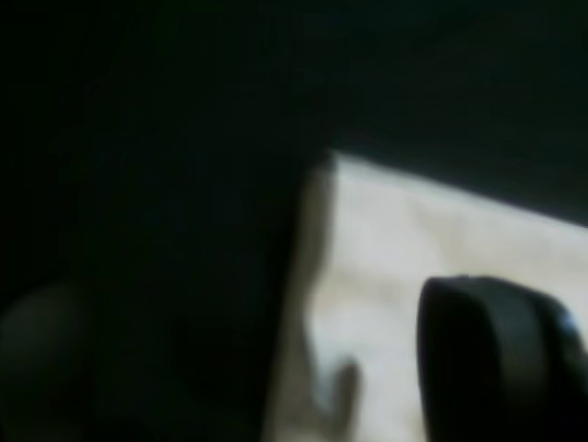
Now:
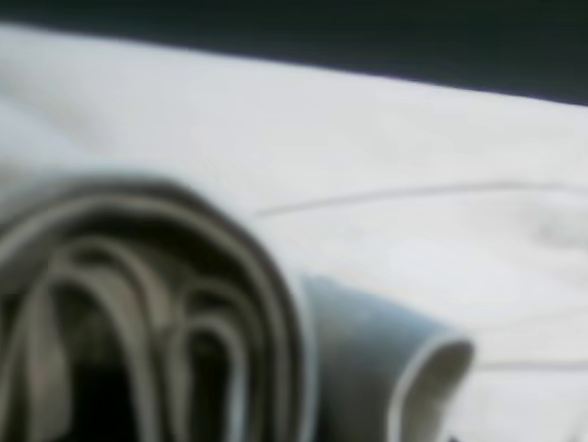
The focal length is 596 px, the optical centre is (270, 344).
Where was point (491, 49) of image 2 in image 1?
out of view
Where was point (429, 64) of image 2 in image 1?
out of view
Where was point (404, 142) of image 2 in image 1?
out of view
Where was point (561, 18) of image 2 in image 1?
out of view
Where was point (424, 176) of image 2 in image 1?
out of view
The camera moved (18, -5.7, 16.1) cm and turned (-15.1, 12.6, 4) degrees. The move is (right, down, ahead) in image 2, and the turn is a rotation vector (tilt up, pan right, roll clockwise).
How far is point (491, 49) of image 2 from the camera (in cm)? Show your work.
Match in image 1: out of view, so can't triangulate
Estimated depth ≈ 19.7 cm
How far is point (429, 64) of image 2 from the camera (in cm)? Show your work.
Match in image 1: out of view, so can't triangulate
Estimated depth ≈ 18.7 cm
